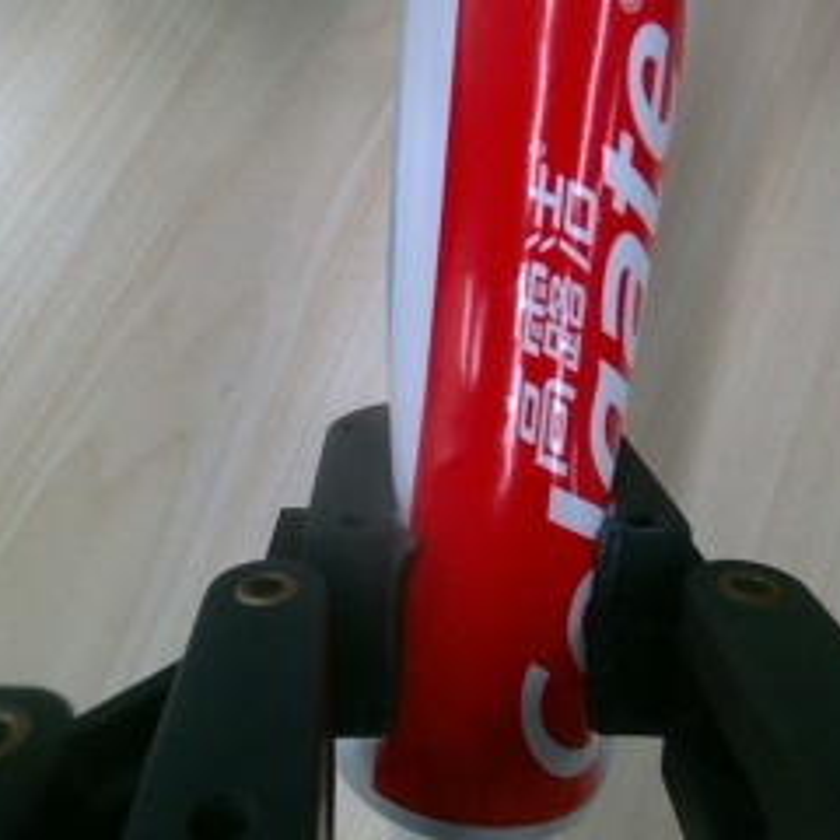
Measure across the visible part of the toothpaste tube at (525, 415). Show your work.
Physical size ≈ 2.5 cm
Edges: (392, 404), (622, 424)
Apparent size = sqrt((622 - 392)^2 + (424 - 404)^2) = 231 px
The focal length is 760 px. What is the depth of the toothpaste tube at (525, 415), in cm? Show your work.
Distance = focal length * physical size / apparent size = 760 * 2.5 / 231 = 8.2 cm
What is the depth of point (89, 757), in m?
0.062
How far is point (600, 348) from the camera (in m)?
0.078
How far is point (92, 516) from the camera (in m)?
0.183
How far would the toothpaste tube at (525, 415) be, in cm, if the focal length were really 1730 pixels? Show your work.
Distance = focal length * physical size / apparent size = 1730 * 2.5 / 231 = 18.7 cm
